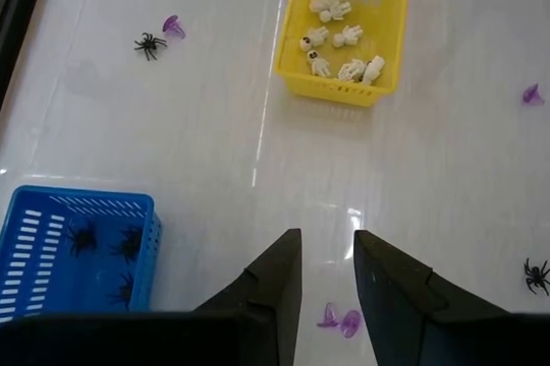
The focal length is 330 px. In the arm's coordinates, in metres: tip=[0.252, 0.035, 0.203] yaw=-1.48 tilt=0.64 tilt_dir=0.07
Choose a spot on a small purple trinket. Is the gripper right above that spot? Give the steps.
Small purple trinket: pixel (352, 323)
Going straight down, the gripper lands at: (308, 269)
Gap right in the picture ≈ 0.041 m
Gap up in the picture ≈ -0.048 m
Picture right, in the arm's axes = (cos(yaw), sin(yaw)) = (cos(-1.48), sin(-1.48)) = (0.091, -0.996)
Picture up, in the arm's axes = (-sin(yaw), cos(yaw)) = (0.996, 0.091)
Move = gap right × picture right + gap up × picture up = 0.041 × (0.091, -0.996) + (-0.048) × (0.996, 0.091) = (-0.044, -0.045) m
New position = tip + move = (0.252, 0.035) + (-0.044, -0.045) = (0.208, -0.010) m
Length of the move = √((-0.044)² + (-0.045)²) = 0.063 m
Lined up (within 0.02 m)? 0.063 ≥ 0.02, so no
